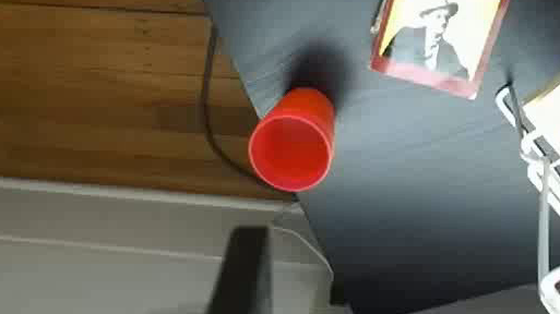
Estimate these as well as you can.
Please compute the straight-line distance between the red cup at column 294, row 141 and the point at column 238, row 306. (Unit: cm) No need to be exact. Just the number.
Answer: 68
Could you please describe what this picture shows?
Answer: A cup stands near the edge of a dark tabletop, with a framed picture and a white wire object nearby and a wooden floor below.
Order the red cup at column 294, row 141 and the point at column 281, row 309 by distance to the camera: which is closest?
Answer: red cup at column 294, row 141
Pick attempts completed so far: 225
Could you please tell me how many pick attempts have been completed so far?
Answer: So far, 225 pick attempts have been completed.
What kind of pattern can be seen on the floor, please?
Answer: Wood grain with plank lines
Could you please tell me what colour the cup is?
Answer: Red
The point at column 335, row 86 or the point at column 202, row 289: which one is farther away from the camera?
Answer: point at column 202, row 289
